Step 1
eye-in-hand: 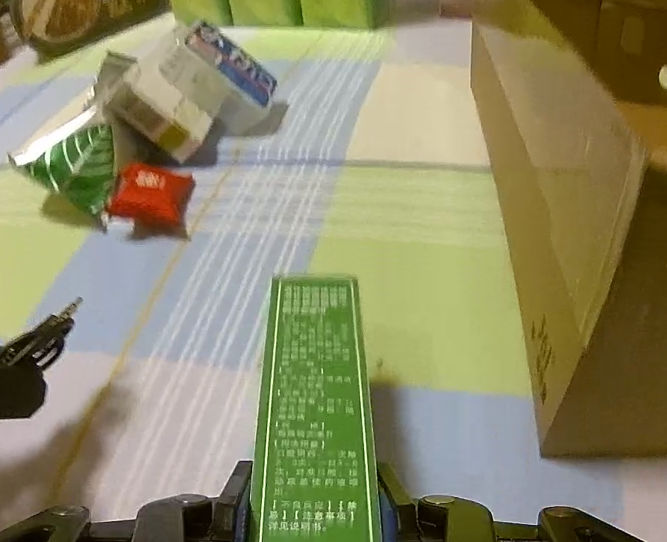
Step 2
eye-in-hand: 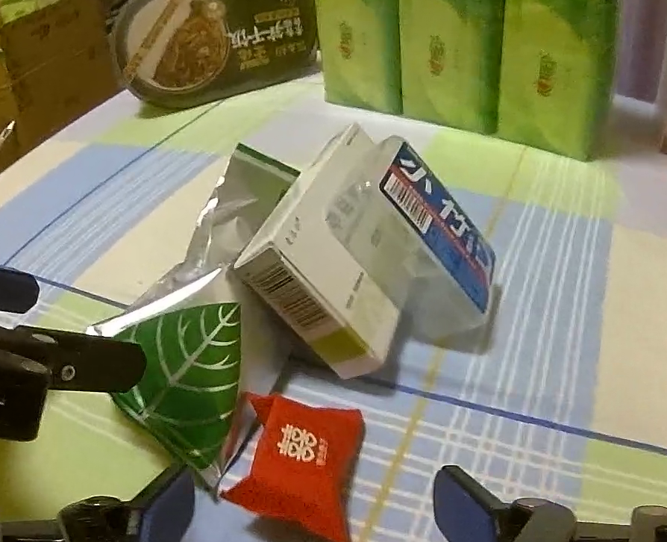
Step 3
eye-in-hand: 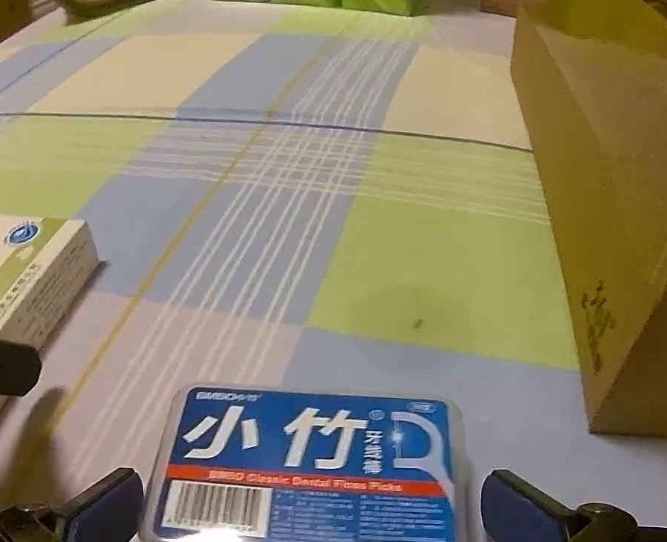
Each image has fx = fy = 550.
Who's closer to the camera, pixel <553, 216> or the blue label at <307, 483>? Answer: Pretty sure it's the blue label at <307, 483>.
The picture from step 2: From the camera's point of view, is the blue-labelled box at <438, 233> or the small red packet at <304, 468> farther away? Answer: The blue-labelled box lies farther out.
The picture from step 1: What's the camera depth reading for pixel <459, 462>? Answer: The camera is 20.0 cm from pixel <459, 462>.
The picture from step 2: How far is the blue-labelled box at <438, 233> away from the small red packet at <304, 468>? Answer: 11.6 cm
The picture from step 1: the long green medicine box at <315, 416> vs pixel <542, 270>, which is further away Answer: The farther one is pixel <542, 270>.
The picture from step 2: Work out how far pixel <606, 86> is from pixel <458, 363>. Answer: About 27.0 cm.
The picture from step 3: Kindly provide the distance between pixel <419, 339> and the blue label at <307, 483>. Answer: approx 10.8 cm
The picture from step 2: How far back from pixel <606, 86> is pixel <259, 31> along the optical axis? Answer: Roughly 15.1 cm.
